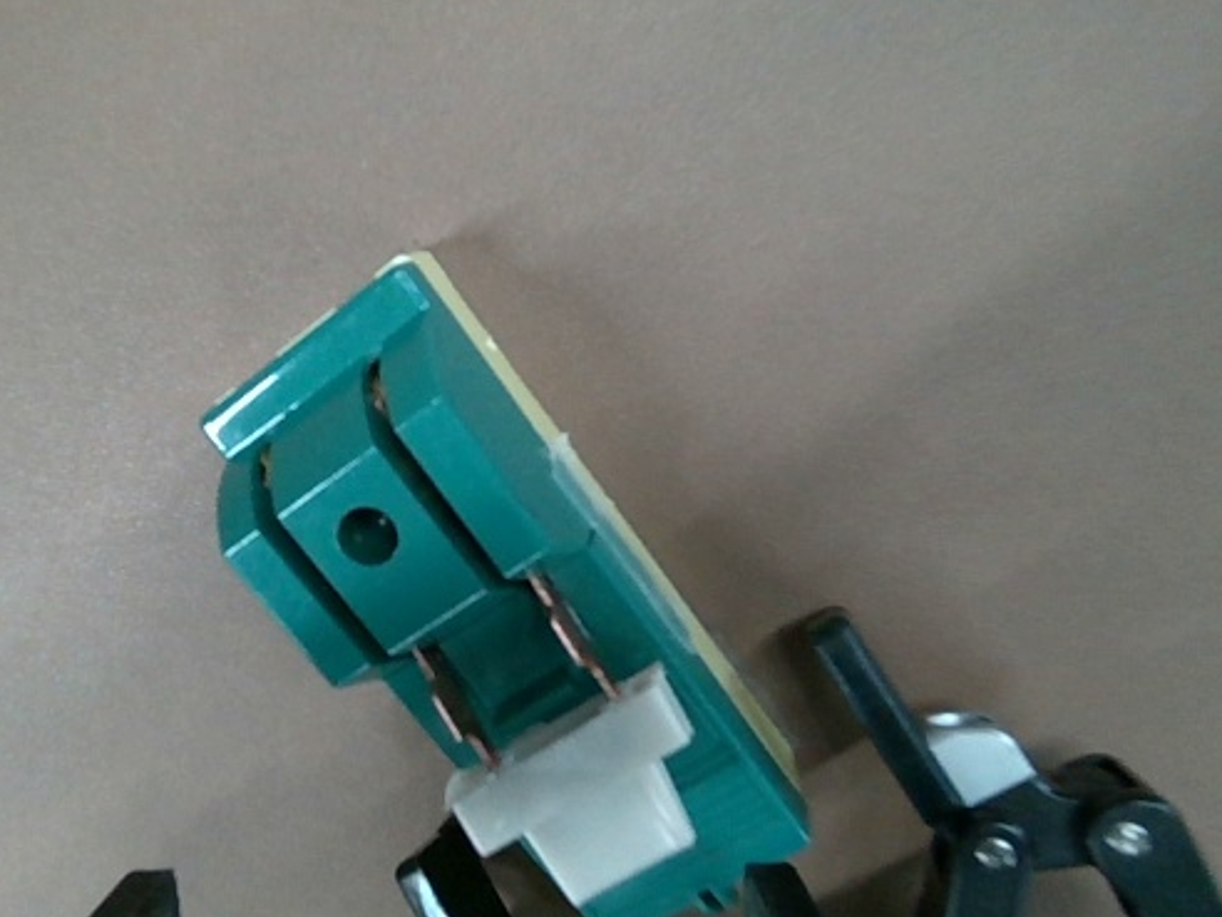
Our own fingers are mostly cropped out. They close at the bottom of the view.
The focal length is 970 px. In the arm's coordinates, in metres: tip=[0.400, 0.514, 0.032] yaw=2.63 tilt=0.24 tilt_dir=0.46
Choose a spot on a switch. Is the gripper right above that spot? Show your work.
Switch: at (475, 607)
Going straight down, the gripper lands at: (497, 767)
Offset right in the image: about 0.006 m, ignoring height (the point only appears left of the landing spot because of the viewpoint)
Offset up in the image: about 0.055 m
Image right, in the arm's axes = (cos(yaw), sin(yaw)) = (cos(2.63), sin(2.63)) = (-0.872, 0.490)
Image up, in the arm's axes = (-sin(yaw), cos(yaw)) = (-0.490, -0.872)
Move = offset right * image right + offset up * image up = 0.006 * (-0.872, 0.490) + 0.055 * (-0.490, -0.872) = (-0.032, -0.045) m
New position = tip + move = (0.400, 0.514) + (-0.032, -0.045) = (0.368, 0.469) m
Distance to move = sqrt((-0.032)^2 + (-0.045)^2) = 0.055 m
Lined up (within 0.02 m)? 0.055 >= 0.02, so no
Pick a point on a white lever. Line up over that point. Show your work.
White lever: at (584, 803)
Going straight down, the gripper lands at: (497, 767)
Offset right in the image: about 0.022 m
Offset up in the image: about 0.023 m, ignoring height (the point only appears below the landing spot because of the viewpoint)
Image right, in the arm's axes = (cos(yaw), sin(yaw)) = (cos(2.63), sin(2.63)) = (-0.872, 0.490)
Image up, in the arm's axes = (-sin(yaw), cos(yaw)) = (-0.490, -0.872)
Move = offset right * image right + offset up * image up = 0.022 * (-0.872, 0.490) + 0.023 * (-0.490, -0.872) = (-0.030, -0.009) m
New position = tip + move = (0.400, 0.514) + (-0.030, -0.009) = (0.370, 0.505) m
Distance to move = sqrt((-0.030)^2 + (-0.009)^2) = 0.031 m
Lined up to begin with (within 0.02 m)? 0.031 >= 0.02, so no
